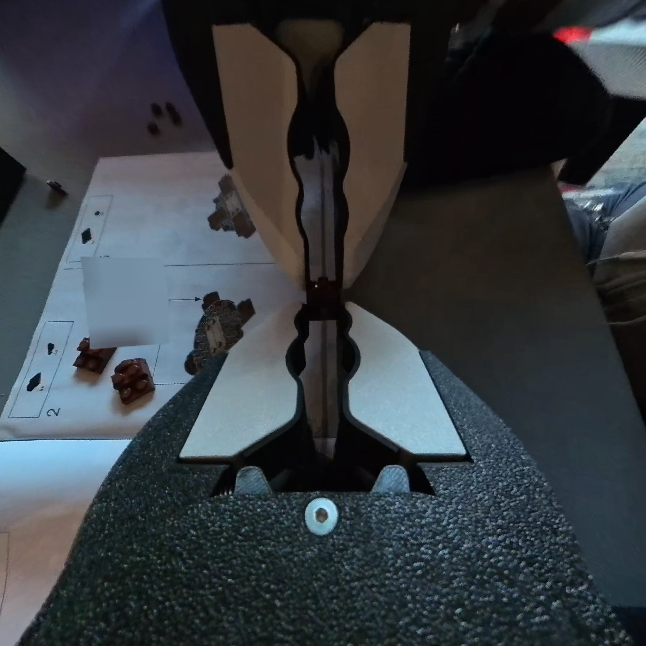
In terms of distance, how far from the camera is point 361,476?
12.8 cm

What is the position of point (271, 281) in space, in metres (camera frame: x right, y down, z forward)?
(-0.032, -0.025, 0.167)

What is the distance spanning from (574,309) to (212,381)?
0.18 meters

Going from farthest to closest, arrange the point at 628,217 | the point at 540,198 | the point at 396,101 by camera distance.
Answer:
the point at 628,217 → the point at 540,198 → the point at 396,101

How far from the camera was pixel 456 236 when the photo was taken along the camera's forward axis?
0.17 m

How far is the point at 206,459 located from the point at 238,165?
0.318 ft

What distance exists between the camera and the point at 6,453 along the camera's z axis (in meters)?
0.14

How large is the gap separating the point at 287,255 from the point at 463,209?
129mm

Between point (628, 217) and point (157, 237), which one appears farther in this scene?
point (628, 217)

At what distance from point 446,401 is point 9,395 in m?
0.22

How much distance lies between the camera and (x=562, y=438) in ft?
0.43

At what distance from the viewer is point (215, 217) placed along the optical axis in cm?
18.5

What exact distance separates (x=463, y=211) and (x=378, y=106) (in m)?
0.10

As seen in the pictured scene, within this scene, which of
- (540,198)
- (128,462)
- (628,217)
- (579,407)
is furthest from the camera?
(628,217)

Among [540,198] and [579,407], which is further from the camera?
[540,198]

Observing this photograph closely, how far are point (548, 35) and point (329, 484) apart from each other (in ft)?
1.08

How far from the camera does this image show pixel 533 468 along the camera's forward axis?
0.199 feet

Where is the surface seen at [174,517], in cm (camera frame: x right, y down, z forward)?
(-2.7, 3.5, 5.0)

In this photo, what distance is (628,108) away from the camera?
11.94 inches

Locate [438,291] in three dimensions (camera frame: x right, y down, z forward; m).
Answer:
(0.065, -0.018, 0.159)

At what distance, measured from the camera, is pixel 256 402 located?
0.08m

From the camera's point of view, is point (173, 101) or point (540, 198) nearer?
point (540, 198)

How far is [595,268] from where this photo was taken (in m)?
0.22
